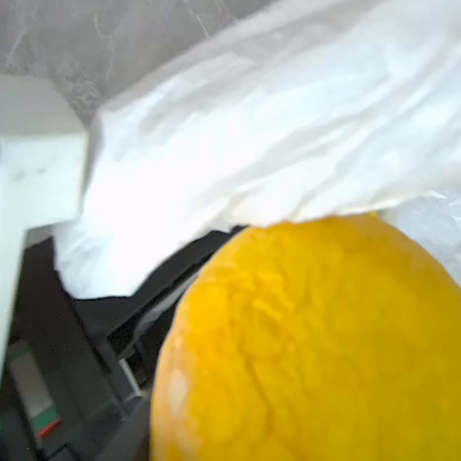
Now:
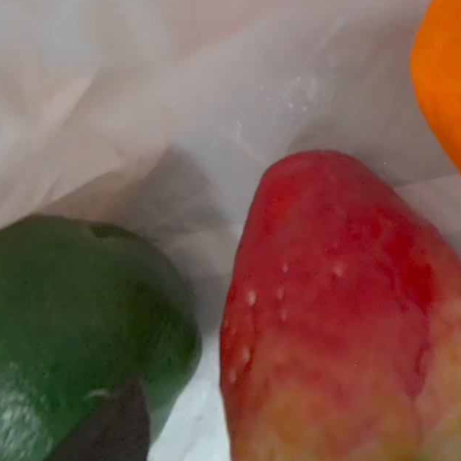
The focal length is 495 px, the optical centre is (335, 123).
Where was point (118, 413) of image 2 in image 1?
on the gripper
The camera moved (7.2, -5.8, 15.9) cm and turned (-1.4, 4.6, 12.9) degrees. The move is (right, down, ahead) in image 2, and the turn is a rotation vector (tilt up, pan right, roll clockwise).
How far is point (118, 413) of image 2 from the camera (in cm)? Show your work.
Match in image 1: it moves with the camera, so can't triangulate
Depth by eye ≈ 8.3 cm
